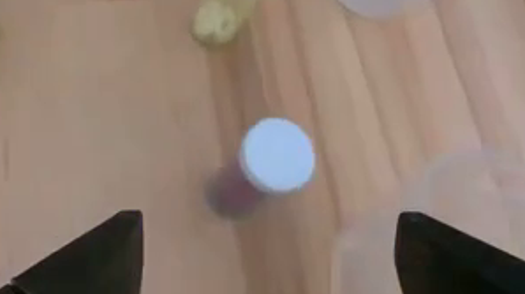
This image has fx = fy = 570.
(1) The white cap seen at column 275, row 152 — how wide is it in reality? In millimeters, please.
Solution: 27 mm
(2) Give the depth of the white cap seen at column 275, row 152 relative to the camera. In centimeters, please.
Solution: About 19.8 cm.
